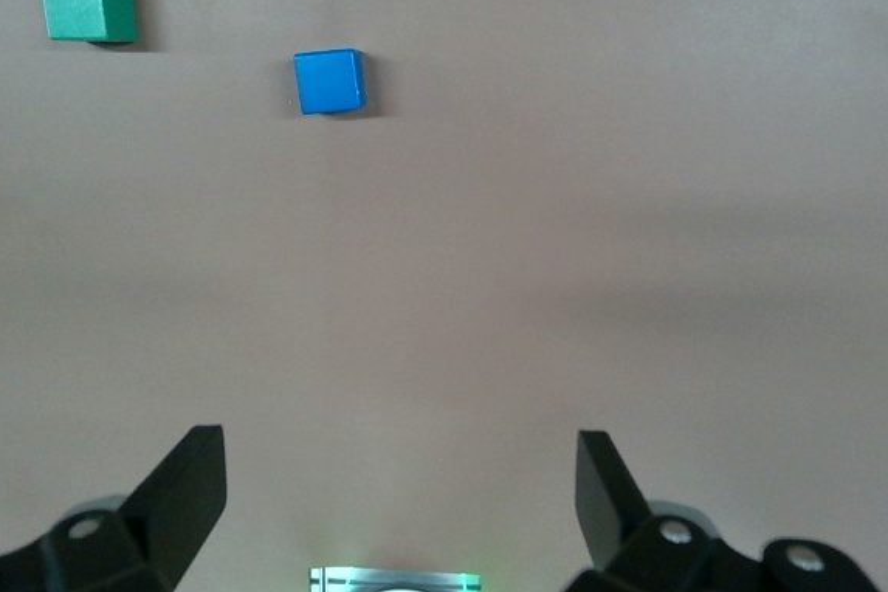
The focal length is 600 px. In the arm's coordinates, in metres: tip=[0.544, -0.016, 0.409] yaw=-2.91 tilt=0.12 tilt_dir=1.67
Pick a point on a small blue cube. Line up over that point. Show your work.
Small blue cube: at (327, 75)
Where the gripper would land: (437, 187)
Error right in the picture ≈ -0.087 m
Error up in the picture ≈ 0.104 m
Picture right, in the arm's axes = (cos(yaw), sin(yaw)) = (cos(-2.91), sin(-2.91)) = (-0.973, -0.230)
Picture up, in the arm's axes = (-sin(yaw), cos(yaw)) = (0.230, -0.973)
Move = error right * picture right + error up * picture up = -0.087 * (-0.973, -0.230) + 0.104 * (0.230, -0.973) = (0.109, -0.081) m
Goal = tip + move = (0.544, -0.016) + (0.109, -0.081) = (0.653, -0.097) m
Distance to move = sqrt(0.109^2 + (-0.081)^2) = 0.136 m
Lined up before the move (within 0.02 m)? 0.136 >= 0.02, so no
